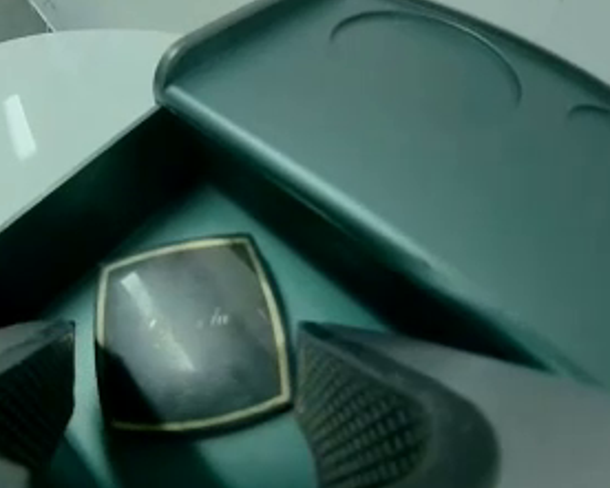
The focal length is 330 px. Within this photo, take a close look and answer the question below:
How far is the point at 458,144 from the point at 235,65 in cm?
8.4

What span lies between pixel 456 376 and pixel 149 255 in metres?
0.105

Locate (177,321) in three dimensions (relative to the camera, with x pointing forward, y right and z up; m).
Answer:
(0.112, -0.042, -0.028)

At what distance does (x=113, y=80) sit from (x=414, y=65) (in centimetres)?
21.0

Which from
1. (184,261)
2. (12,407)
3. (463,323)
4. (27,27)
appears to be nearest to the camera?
(12,407)

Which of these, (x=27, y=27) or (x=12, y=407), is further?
(x=27, y=27)

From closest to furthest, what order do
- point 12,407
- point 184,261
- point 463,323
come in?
point 12,407 → point 463,323 → point 184,261

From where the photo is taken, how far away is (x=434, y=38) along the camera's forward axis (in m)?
0.138

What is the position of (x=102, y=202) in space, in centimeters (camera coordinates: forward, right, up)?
(11.2, -7.6, 1.4)

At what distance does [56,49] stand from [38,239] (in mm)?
259

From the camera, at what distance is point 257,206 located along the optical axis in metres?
0.137

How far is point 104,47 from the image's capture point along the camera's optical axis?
0.224 m

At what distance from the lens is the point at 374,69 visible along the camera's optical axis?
12.2 centimetres

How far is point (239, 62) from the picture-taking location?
11.5 centimetres

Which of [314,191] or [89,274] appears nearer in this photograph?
[314,191]

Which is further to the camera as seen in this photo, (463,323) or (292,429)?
(292,429)

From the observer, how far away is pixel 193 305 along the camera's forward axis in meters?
0.115

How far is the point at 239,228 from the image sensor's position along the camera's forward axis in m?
0.153

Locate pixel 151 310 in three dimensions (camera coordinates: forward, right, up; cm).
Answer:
(11.2, -5.2, -2.6)

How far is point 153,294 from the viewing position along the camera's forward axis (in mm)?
114

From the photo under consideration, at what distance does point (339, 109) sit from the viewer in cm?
10.9

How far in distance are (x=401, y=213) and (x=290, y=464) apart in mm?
93

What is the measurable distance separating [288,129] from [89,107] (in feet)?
0.583
